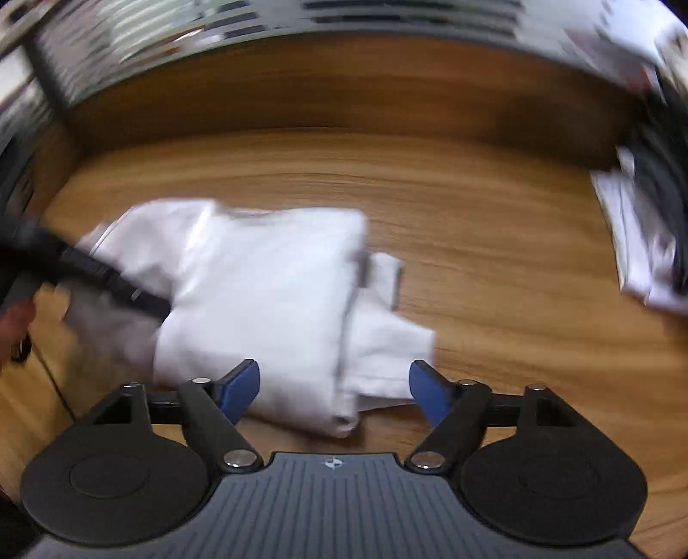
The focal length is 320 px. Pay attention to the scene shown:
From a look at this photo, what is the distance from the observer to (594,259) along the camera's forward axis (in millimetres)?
229

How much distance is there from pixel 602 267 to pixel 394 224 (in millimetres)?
202

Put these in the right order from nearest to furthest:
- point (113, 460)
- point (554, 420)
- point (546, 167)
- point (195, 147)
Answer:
1. point (113, 460)
2. point (554, 420)
3. point (546, 167)
4. point (195, 147)

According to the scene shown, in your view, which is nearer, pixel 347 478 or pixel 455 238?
pixel 347 478

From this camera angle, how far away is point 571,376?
0.186 meters

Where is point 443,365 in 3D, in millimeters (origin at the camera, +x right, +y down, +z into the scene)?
(66, 49, 205)

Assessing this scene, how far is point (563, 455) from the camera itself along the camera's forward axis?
0.165ft

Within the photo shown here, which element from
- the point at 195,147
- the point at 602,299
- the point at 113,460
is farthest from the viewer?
the point at 195,147

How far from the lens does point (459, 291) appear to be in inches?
9.05

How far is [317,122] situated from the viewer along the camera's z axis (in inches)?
15.12

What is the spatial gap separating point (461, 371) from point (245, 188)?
10.80 inches

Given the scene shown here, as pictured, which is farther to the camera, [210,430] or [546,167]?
[546,167]

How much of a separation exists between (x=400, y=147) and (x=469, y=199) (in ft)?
0.346

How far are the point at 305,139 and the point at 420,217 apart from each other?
186 millimetres

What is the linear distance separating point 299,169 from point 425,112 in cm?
17.1

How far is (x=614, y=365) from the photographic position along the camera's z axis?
0.597 feet

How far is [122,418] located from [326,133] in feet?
1.218

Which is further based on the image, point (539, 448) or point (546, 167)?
point (546, 167)

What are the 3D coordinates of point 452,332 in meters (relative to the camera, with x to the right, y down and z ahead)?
(0.076, 0.027, 0.215)

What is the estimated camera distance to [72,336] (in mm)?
252

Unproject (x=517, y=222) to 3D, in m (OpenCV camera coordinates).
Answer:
(0.157, -0.065, 0.258)

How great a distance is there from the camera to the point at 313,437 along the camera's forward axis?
19.4 centimetres

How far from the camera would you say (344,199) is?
28.7cm
